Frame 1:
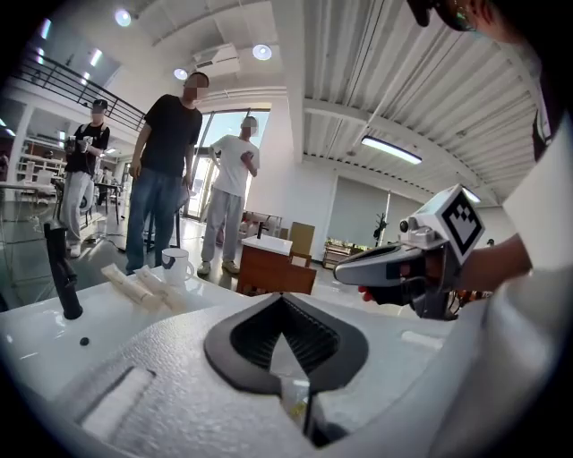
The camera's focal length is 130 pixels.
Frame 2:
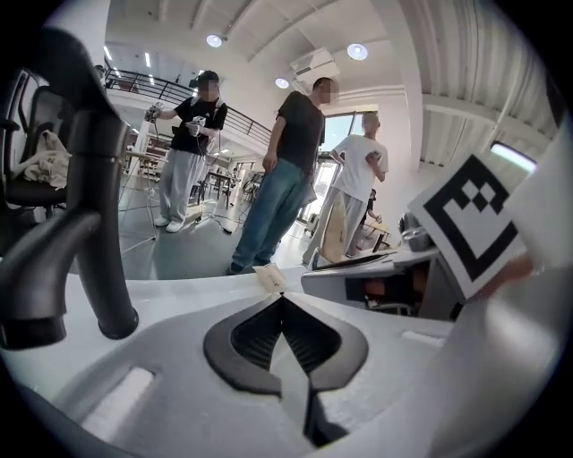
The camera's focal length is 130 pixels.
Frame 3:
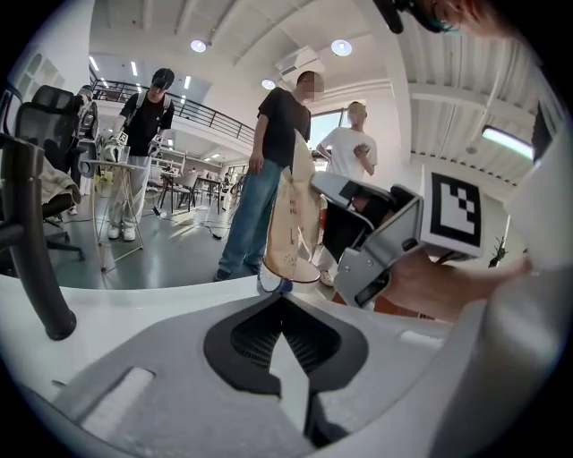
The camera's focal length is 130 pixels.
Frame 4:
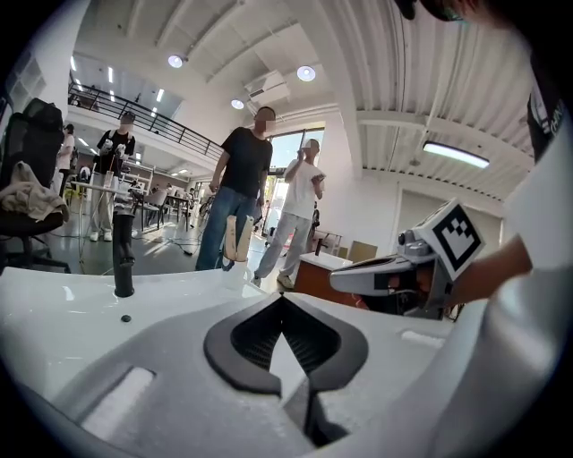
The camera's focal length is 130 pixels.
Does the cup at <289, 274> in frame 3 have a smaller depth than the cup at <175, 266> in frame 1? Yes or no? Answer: Yes.
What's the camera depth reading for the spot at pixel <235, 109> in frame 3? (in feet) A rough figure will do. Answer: 14 feet.
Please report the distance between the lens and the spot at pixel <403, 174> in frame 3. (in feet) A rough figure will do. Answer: 8 feet.
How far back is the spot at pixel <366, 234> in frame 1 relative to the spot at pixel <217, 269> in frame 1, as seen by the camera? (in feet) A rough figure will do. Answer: 7 feet.
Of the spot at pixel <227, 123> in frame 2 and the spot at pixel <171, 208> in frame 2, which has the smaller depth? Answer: The spot at pixel <171, 208> in frame 2.
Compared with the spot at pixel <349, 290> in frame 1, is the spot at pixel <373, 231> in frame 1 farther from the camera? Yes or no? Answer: Yes.
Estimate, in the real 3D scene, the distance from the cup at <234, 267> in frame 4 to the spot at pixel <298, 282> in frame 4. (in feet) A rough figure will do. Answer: 3 feet.
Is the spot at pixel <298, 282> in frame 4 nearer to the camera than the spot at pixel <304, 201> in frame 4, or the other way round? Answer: The spot at pixel <298, 282> in frame 4.
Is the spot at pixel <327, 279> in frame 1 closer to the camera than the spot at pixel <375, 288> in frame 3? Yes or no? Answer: No.
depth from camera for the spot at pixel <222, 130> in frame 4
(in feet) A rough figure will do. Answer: 16 feet.
